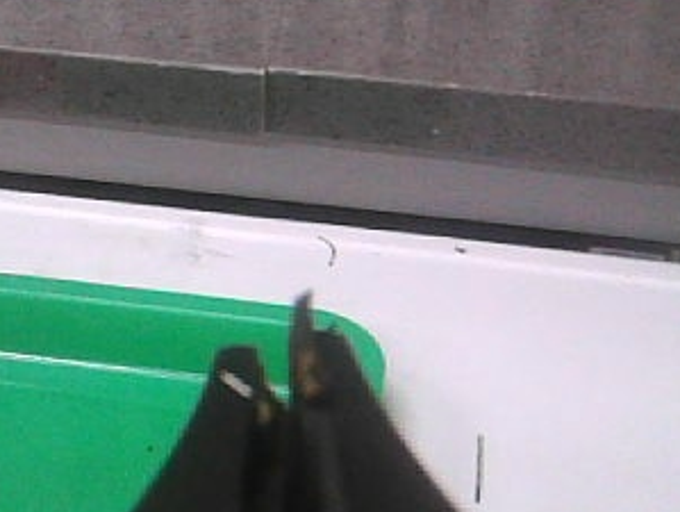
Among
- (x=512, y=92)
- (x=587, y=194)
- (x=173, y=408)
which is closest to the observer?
(x=173, y=408)

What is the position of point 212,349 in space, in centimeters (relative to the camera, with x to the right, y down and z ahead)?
(-5.8, 4.2, 51.1)

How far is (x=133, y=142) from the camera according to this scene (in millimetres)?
618

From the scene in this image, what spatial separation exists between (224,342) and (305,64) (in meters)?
0.159

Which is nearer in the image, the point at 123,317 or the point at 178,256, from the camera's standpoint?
the point at 123,317

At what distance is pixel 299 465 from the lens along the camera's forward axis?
3.79 inches

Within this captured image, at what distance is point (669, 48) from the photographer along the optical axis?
0.611 metres

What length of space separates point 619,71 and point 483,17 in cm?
9.1

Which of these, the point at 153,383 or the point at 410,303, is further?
the point at 410,303

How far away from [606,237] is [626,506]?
0.609 feet

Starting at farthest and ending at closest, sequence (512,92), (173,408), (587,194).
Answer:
(587,194) → (512,92) → (173,408)

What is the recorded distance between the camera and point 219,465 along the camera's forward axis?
0.089 m

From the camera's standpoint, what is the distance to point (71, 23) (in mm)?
609

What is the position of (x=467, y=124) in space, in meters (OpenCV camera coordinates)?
(0.065, -0.067, 0.574)

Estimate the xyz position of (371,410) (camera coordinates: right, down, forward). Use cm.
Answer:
(0.3, 1.3, 9.9)

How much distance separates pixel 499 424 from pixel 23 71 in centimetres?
30.6

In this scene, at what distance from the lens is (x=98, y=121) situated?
615 mm

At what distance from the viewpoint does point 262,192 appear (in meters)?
0.631

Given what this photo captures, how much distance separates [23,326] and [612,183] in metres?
0.306

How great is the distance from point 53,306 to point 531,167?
0.846 ft

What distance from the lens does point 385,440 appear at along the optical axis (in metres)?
0.094

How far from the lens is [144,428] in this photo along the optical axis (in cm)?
48.8

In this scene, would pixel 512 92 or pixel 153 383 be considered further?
pixel 512 92
